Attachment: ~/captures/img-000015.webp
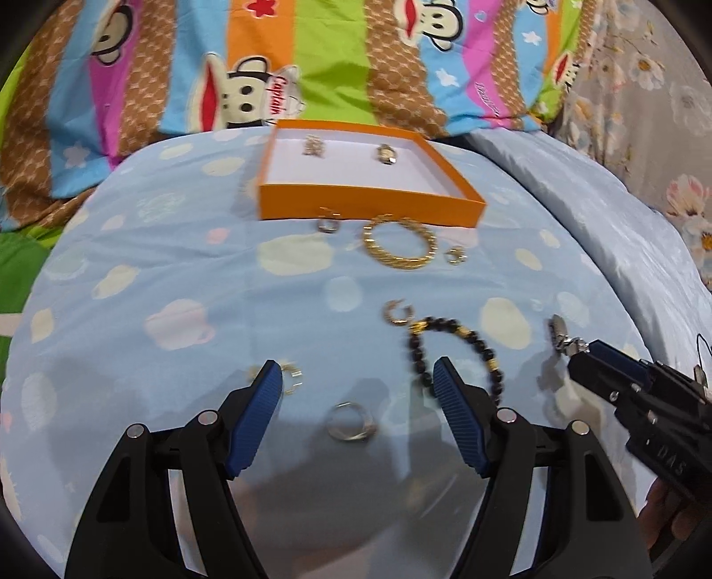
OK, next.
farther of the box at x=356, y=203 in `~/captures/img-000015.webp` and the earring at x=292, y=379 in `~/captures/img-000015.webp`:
the box
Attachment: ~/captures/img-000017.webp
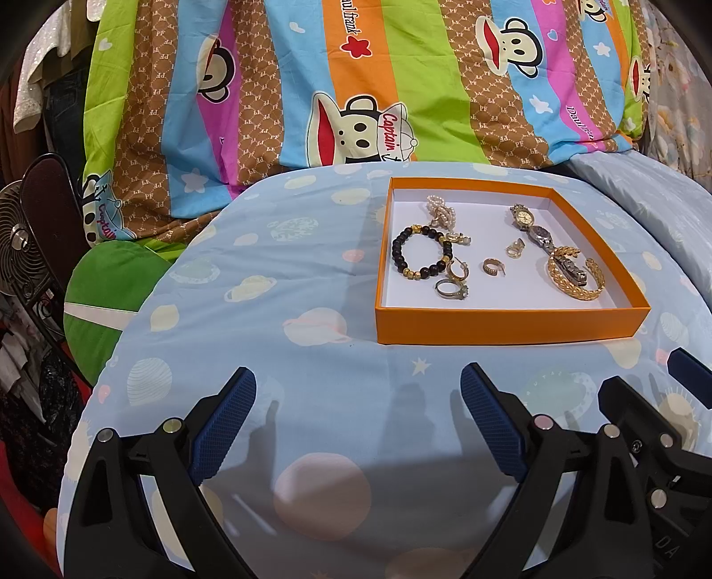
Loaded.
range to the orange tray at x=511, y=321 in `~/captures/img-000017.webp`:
13.5 cm
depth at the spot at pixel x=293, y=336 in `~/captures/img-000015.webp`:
15.1 cm
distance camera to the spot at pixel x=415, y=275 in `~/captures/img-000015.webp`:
19.6 cm
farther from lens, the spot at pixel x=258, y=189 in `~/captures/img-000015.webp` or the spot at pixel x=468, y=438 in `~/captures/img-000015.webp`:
the spot at pixel x=258, y=189 in `~/captures/img-000015.webp`
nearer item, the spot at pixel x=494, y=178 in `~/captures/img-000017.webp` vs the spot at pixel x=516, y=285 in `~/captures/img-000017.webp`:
the spot at pixel x=516, y=285 in `~/captures/img-000017.webp`
